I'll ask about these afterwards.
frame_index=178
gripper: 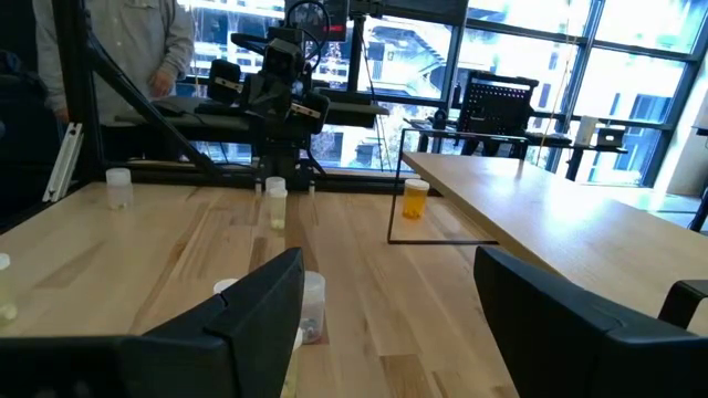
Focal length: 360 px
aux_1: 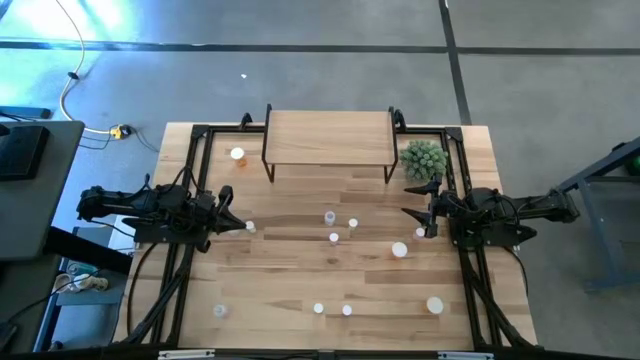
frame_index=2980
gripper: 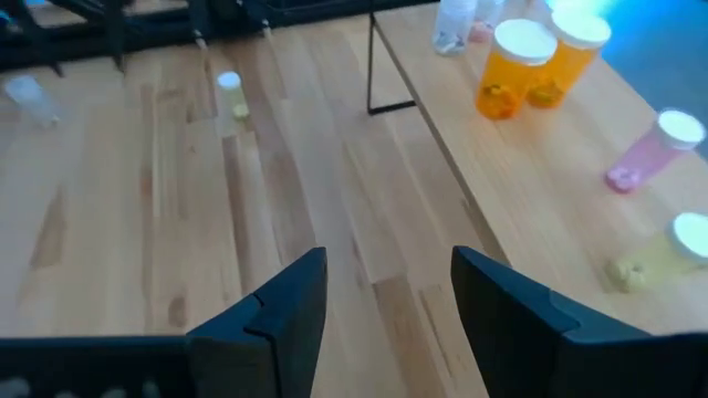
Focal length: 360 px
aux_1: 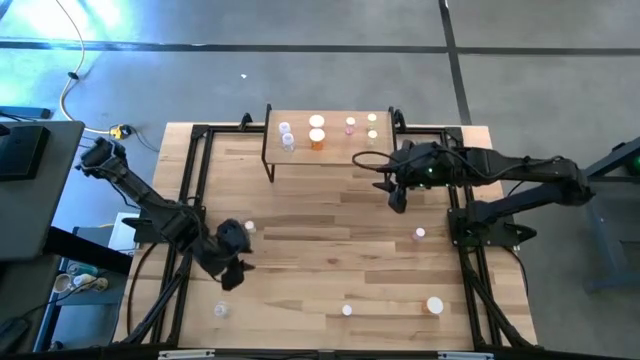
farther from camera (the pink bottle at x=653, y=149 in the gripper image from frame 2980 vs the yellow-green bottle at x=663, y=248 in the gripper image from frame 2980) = The pink bottle
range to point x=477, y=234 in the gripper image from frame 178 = 2.1 feet
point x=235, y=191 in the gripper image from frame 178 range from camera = 2.3 feet
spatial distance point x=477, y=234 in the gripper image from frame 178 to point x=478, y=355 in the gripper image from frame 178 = 1.0 feet
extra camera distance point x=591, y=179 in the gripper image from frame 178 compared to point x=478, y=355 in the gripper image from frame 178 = 11.2 feet
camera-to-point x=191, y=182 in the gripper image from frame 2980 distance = 1.4 feet
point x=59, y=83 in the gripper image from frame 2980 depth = 1.7 feet
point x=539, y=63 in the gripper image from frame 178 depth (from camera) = 11.4 feet
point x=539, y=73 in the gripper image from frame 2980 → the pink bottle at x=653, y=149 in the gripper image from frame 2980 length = 0.3 feet
